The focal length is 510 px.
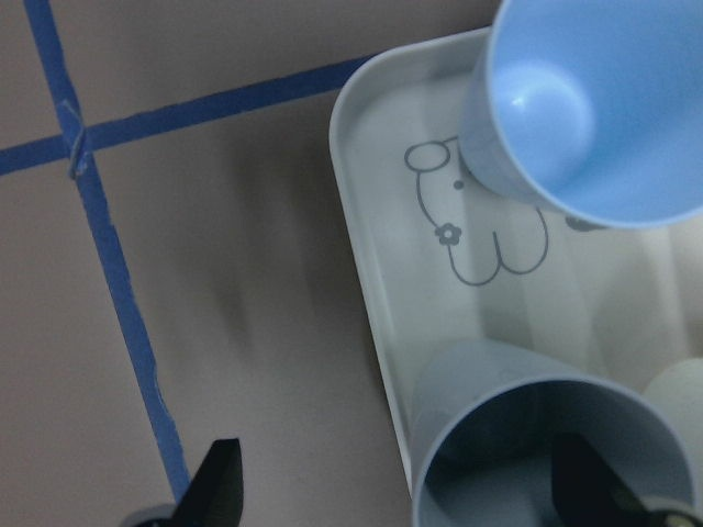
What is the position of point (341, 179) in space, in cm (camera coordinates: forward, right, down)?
(19.7, -0.5, -3.3)

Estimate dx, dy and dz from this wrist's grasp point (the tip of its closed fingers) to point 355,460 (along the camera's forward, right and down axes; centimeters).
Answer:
(5.5, -1.2, 2.5)

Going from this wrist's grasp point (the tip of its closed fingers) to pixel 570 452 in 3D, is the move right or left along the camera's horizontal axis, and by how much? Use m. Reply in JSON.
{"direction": "right", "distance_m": 0.044}

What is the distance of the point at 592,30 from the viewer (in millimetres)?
170

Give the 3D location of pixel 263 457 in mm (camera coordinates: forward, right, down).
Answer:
(216, -39, 81)

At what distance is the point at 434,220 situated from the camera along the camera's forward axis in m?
0.207

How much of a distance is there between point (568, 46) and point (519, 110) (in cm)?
2.8

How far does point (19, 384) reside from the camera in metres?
0.210

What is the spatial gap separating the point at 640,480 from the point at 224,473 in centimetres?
12.5

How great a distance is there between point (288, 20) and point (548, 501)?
205 millimetres

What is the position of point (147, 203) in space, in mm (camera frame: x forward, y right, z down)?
(205, -83, -25)

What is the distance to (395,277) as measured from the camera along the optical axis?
0.209m

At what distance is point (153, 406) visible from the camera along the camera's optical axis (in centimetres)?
21.2

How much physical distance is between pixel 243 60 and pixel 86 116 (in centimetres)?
6.6

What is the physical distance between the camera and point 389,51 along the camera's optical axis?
0.192 m

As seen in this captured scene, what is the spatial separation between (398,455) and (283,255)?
0.318ft

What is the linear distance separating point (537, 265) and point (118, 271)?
0.171m

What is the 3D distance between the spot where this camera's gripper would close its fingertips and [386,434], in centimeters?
5.6

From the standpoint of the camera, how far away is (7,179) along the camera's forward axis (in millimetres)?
203

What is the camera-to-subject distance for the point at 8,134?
0.202m

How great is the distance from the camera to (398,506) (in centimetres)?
21.7

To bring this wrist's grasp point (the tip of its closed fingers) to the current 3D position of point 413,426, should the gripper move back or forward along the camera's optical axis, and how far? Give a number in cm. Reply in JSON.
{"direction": "forward", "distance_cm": 3.0}
